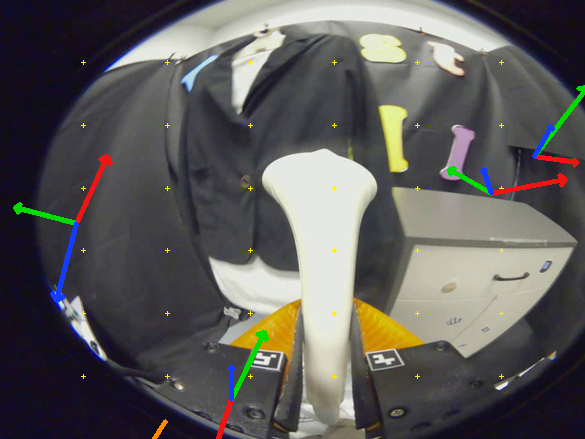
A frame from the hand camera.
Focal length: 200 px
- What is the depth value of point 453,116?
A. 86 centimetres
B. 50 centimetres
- B
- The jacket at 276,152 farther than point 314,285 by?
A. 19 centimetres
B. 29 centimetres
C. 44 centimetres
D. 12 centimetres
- A
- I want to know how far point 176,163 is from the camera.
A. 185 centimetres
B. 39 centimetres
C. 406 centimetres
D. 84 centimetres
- D
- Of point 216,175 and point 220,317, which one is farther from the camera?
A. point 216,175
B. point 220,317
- B
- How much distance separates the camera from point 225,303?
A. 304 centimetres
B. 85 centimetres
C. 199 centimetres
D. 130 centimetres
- D
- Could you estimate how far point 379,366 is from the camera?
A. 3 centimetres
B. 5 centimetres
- B
